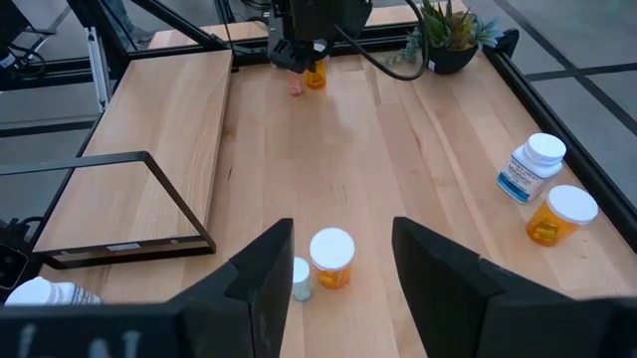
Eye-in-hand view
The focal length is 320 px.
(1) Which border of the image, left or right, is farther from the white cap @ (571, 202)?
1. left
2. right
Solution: 1. left
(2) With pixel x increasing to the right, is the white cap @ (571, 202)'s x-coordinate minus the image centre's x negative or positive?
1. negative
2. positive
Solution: 2. positive
